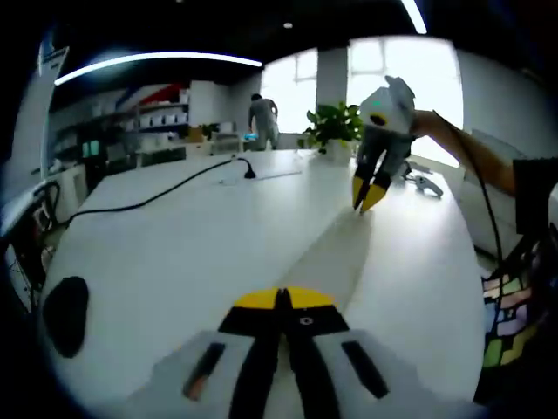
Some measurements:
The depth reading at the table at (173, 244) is 20.9 centimeters.
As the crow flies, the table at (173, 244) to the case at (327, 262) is 19.9 centimeters.
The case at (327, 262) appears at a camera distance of 20.2 centimeters.
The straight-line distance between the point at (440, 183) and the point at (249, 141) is 284.2 centimeters.
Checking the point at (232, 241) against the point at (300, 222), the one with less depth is the point at (232, 241).
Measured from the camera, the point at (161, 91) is 312.0 centimeters away.
